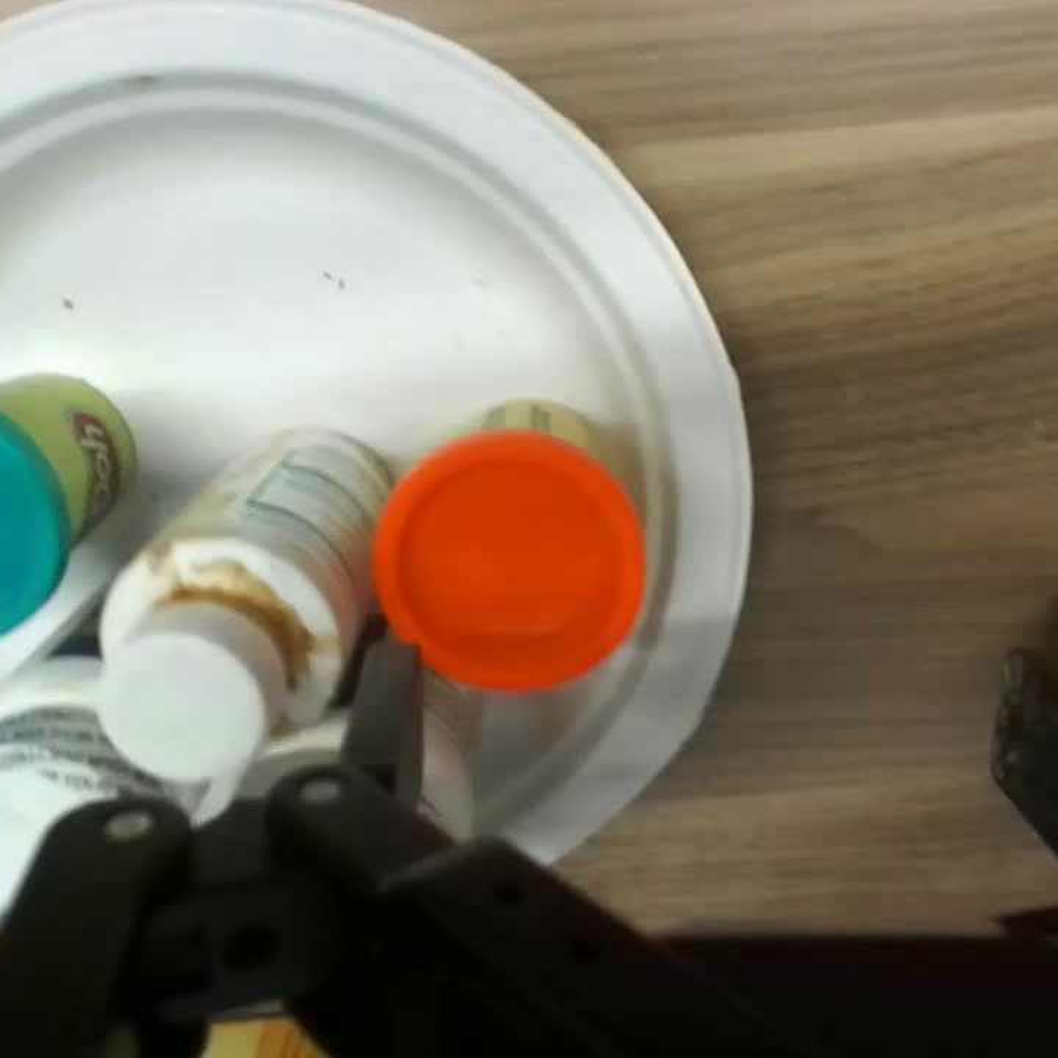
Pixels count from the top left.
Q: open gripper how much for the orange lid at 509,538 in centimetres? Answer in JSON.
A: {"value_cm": 4.9}
